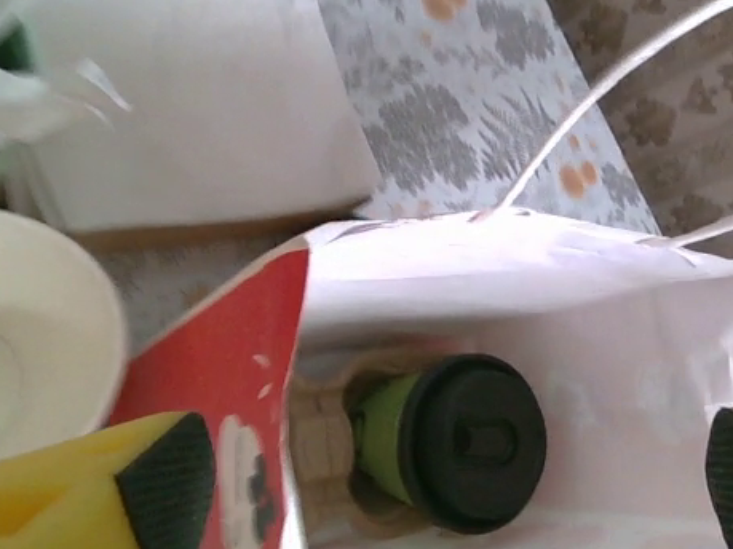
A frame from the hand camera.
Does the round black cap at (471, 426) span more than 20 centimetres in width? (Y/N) N
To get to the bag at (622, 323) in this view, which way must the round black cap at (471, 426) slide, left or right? right
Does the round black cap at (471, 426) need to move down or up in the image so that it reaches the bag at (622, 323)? up
